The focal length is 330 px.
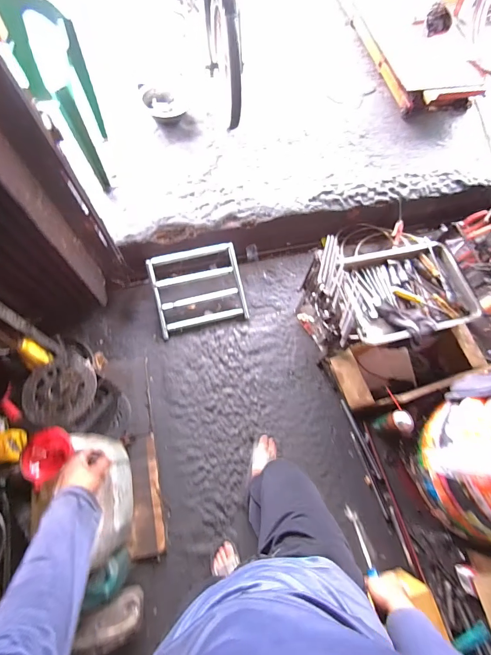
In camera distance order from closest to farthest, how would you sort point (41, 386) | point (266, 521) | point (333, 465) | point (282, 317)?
point (266, 521)
point (41, 386)
point (333, 465)
point (282, 317)

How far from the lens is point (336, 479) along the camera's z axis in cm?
136.2

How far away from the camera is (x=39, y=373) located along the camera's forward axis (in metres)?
1.06

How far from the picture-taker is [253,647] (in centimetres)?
31.8

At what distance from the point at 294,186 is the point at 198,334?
89.7 cm

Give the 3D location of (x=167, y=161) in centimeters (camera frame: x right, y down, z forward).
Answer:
(-41.3, -87.7, 176.5)

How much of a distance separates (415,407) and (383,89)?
1915 millimetres

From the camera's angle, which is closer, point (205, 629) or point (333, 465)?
point (205, 629)

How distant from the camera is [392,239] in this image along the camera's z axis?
5.848 ft

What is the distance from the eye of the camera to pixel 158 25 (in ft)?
6.33

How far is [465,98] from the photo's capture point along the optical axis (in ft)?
6.48

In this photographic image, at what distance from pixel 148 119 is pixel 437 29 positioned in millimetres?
1842

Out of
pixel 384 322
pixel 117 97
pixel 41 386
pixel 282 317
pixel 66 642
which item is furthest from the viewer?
pixel 117 97

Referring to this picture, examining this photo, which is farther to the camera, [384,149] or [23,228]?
[384,149]

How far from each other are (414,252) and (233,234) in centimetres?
81.7

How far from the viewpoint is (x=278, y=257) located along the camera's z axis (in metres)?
1.80

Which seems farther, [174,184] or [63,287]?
[174,184]

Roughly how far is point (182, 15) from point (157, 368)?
1935 millimetres

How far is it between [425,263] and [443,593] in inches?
45.15

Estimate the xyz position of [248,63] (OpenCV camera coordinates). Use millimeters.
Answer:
(16, -1602, 2030)

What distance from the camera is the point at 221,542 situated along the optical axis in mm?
1253

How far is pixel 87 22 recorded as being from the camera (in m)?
1.82

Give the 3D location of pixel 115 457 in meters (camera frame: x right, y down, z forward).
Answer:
(-0.424, 0.425, 1.084)
